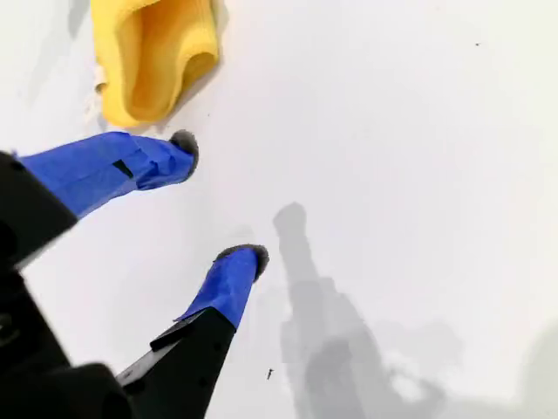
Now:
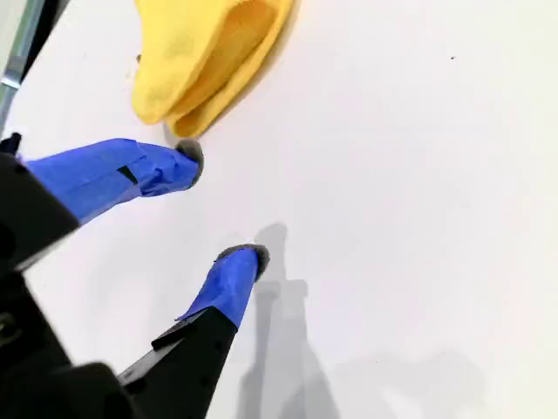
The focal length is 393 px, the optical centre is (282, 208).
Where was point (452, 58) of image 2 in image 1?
[477, 43]
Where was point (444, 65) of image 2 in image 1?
[469, 52]
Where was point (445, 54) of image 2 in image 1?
[468, 40]
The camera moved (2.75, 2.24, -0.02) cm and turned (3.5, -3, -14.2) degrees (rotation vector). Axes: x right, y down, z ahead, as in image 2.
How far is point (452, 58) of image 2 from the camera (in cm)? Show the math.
Same point in image 1: (477, 43)
Lens distortion: small
Corrected for the turn = (477, 43) rotated by (-3.5, 3, 14.2) degrees = (531, 121)
Disparity in x = 531 - 452 = 79 px
Pixels from centre = 531 - 282 = 249 px
Depth = (focal length * move right - pixels from centre * move ahead) / disparity = (393 * 2.75 - 249 * (-0.02)) / 79 = (1080.75 - (-4.98)) / 79 = 1085.73 / 79 = 13.7 cm
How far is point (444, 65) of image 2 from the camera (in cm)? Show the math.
Same point in image 1: (469, 52)
Lens distortion: small
Corrected for the turn = (469, 52) rotated by (-3.5, 3, 14.2) degrees = (521, 128)
Disparity in x = 521 - 444 = 77 px
Pixels from centre = 521 - 282 = 239 px
Depth = (focal length * move right - pixels from centre * move ahead) / disparity = (393 * 2.75 - 239 * (-0.02)) / 77 = (1080.75 - (-4.78)) / 77 = 1085.53 / 77 = 14.1 cm
